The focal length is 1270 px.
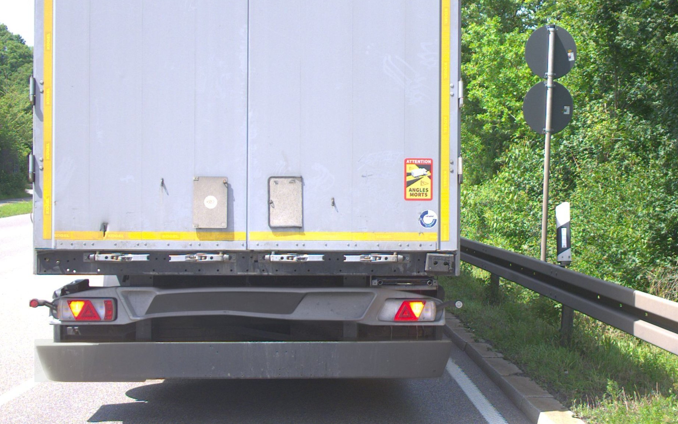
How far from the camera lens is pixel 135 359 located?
24.9ft

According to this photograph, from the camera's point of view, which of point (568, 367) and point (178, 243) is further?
point (568, 367)

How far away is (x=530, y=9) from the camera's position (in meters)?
30.3

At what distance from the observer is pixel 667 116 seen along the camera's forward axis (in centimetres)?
1794

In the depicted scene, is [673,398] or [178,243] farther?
[673,398]

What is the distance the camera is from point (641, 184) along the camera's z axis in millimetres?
18142

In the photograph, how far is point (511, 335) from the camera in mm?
11435

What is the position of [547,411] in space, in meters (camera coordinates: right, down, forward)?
(1.34, 1.28, 8.16)

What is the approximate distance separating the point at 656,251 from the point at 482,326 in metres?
4.48

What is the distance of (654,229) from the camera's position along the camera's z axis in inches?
620

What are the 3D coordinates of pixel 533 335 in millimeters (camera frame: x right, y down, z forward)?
(1693, 1067, 11031)

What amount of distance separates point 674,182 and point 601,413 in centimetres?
797

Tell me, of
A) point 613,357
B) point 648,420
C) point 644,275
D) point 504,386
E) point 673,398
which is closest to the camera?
point 648,420

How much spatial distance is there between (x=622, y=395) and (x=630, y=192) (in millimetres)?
10284

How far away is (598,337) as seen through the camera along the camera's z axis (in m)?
11.1

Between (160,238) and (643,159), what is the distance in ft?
39.6

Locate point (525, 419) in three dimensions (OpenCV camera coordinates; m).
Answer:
(1.23, 1.36, 8.37)

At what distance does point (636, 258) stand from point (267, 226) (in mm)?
8484

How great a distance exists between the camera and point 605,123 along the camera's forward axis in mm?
20740

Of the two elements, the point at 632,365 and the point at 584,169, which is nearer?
the point at 632,365

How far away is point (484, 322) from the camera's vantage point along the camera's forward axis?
1310 centimetres

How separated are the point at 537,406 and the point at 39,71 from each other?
3.61 metres

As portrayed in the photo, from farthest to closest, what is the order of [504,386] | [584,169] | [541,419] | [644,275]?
[584,169] > [644,275] > [504,386] > [541,419]
